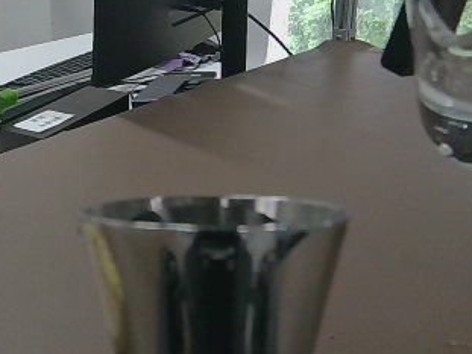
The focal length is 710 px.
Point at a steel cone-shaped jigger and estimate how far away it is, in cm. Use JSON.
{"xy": [214, 283], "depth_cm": 10.4}
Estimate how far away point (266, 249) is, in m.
0.103
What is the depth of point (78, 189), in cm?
72.0
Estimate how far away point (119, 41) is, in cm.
95.5
